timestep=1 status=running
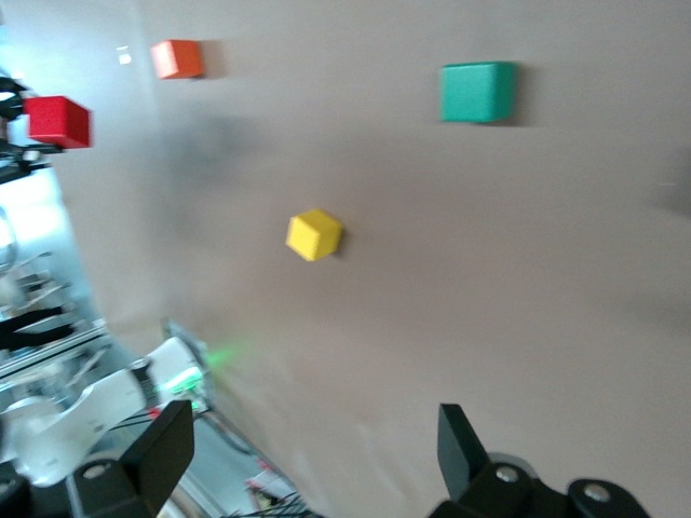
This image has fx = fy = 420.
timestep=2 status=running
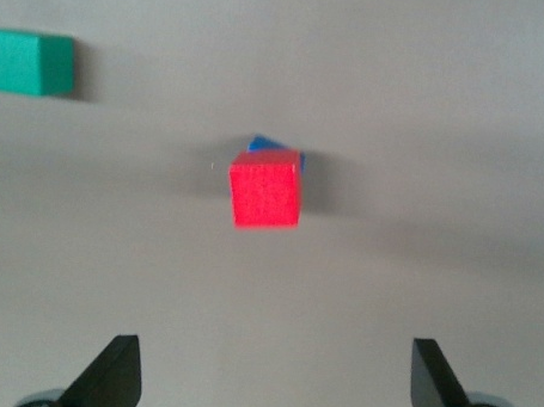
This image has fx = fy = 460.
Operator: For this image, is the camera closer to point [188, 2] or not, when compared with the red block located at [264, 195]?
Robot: no
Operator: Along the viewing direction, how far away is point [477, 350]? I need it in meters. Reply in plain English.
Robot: Relative to the camera, point [477, 350] sits at a depth of 0.478 m.
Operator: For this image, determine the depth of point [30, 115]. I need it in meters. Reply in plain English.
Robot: In this image, the depth of point [30, 115] is roughly 0.453 m.
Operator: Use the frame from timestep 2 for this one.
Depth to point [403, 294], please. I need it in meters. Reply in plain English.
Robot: Point [403, 294] has a depth from the camera of 0.467 m.
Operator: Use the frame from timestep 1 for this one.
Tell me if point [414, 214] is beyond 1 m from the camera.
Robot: no
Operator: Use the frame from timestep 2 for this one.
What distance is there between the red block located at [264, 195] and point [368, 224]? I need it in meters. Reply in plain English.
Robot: Straight-line distance, the red block located at [264, 195] to point [368, 224]: 0.144 m.
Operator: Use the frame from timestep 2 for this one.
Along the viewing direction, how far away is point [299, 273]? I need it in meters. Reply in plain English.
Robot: The scene depth at point [299, 273] is 0.473 m.
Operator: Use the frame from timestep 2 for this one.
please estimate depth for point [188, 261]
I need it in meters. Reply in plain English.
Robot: The scene depth at point [188, 261] is 0.484 m.
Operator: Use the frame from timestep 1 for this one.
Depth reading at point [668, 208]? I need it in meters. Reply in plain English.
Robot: Looking through the camera, point [668, 208] is about 0.346 m away.
